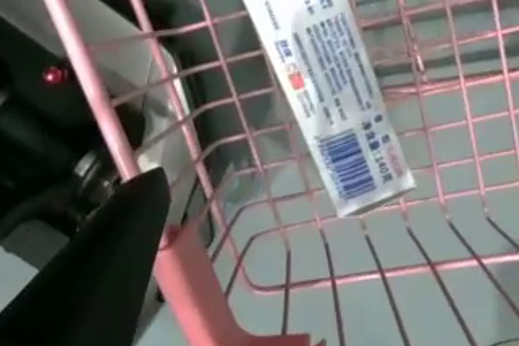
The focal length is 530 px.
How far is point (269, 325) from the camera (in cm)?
107.3
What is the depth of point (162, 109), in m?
0.711
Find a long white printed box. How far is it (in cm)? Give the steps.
Position in the image: (304, 44)
Edges: (273, 67), (360, 30)
Size in pixels = √((360 − 273)² + (67 − 30)²) = 95 px
Actual size ≈ 4.1 cm
Depth = focal length × actual size / size in pixels = 530 × 4.1 / 95 = 22.9 cm
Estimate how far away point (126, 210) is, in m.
0.110
